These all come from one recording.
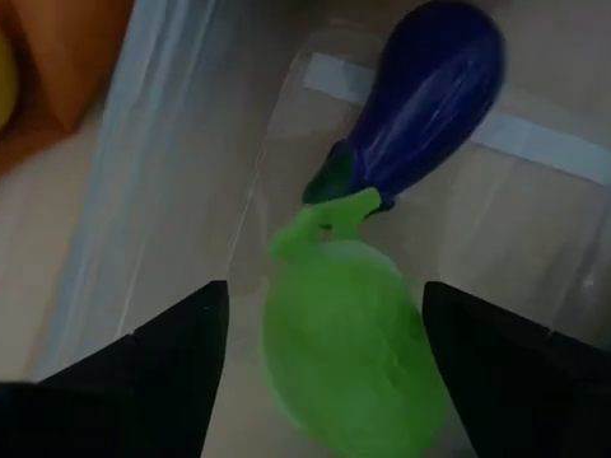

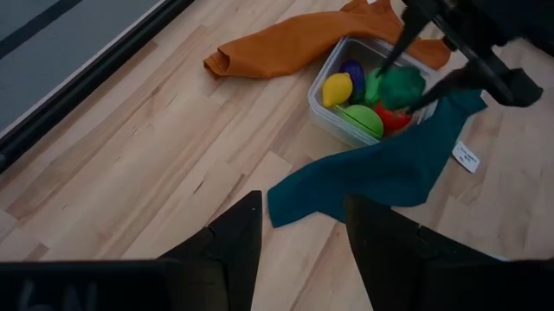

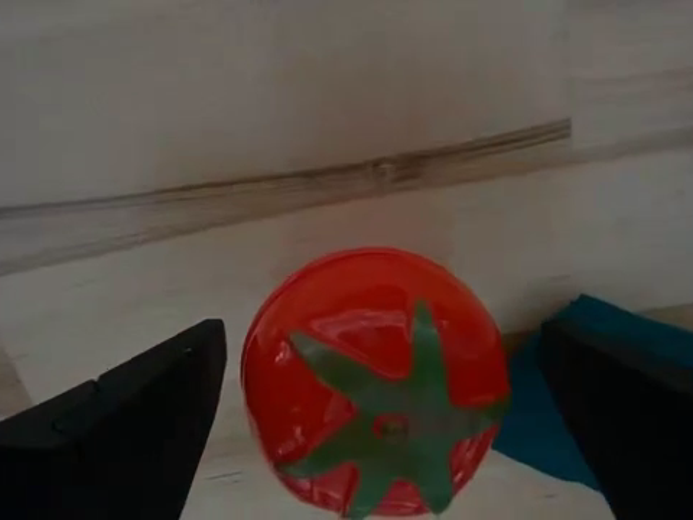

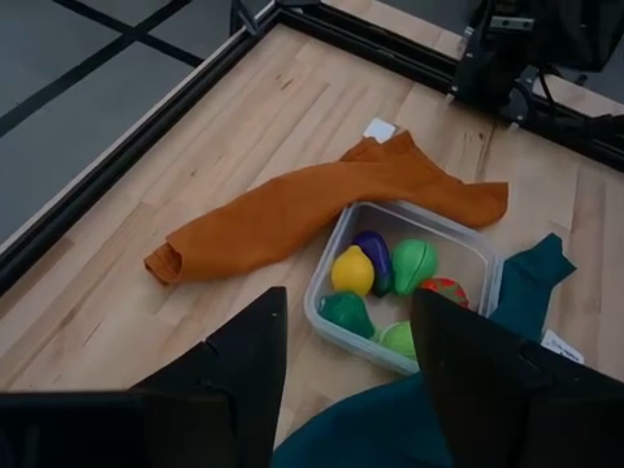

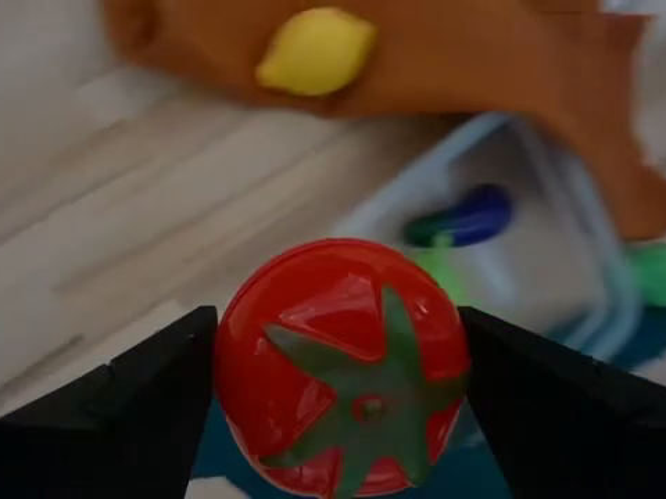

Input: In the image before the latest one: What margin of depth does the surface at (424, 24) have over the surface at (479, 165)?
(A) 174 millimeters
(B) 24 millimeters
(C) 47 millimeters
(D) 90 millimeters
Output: A
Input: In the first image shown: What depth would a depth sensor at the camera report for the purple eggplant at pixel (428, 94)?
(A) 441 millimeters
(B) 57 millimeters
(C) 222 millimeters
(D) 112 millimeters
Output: D
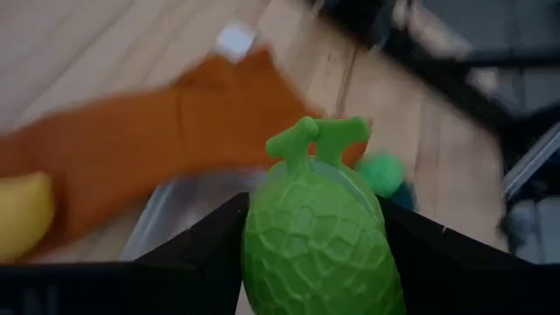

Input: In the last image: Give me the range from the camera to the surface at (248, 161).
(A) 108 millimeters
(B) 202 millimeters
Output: B
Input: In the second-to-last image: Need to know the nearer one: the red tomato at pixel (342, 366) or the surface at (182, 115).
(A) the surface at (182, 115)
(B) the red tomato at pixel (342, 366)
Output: B
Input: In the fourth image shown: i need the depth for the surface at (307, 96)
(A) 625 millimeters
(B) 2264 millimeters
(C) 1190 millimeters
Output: A
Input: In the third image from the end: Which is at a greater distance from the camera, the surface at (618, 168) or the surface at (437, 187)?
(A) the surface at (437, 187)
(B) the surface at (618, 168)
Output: B
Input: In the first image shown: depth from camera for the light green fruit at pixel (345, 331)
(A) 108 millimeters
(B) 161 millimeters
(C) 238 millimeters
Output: A
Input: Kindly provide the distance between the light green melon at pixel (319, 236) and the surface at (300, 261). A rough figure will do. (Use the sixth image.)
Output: 8 millimeters.
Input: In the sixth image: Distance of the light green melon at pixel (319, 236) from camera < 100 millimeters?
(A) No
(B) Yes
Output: B
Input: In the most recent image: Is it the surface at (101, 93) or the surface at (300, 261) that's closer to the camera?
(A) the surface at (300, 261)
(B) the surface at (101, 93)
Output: A
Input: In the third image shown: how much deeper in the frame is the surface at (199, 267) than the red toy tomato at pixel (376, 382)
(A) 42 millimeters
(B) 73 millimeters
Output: A
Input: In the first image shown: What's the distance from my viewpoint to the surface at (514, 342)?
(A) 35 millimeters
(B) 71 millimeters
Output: B
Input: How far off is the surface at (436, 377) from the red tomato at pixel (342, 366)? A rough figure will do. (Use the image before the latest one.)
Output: 19 millimeters.
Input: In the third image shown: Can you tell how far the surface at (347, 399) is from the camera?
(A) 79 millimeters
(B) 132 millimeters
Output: A
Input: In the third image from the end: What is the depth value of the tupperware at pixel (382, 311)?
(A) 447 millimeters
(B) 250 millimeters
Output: A
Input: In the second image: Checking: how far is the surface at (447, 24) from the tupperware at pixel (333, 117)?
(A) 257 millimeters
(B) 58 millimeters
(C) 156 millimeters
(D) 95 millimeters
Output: C
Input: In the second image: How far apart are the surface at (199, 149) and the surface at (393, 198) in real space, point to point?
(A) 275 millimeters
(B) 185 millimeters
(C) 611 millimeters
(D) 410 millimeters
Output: A
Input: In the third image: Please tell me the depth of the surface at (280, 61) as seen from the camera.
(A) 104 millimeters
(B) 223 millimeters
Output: A
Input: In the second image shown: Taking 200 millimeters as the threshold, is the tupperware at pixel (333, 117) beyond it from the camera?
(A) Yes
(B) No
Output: A
